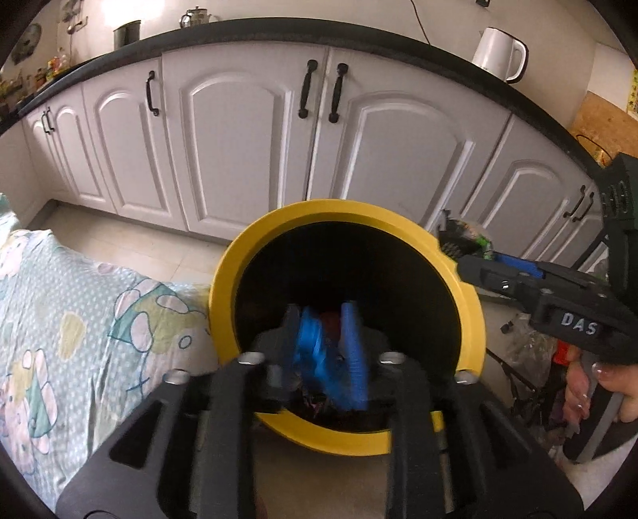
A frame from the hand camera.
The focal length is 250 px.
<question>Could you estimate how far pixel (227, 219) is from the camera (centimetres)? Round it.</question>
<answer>Looks like 70 centimetres.</answer>
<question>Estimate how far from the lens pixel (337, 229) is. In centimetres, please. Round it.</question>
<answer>Looks like 31 centimetres.</answer>
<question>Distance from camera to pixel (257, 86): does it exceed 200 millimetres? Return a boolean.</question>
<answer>true</answer>
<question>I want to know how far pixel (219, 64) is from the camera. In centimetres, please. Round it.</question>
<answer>Looks like 37 centimetres.</answer>
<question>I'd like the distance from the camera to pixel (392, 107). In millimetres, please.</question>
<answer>404 millimetres or so.</answer>
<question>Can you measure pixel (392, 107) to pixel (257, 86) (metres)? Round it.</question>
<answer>I'd say 0.27 metres.</answer>
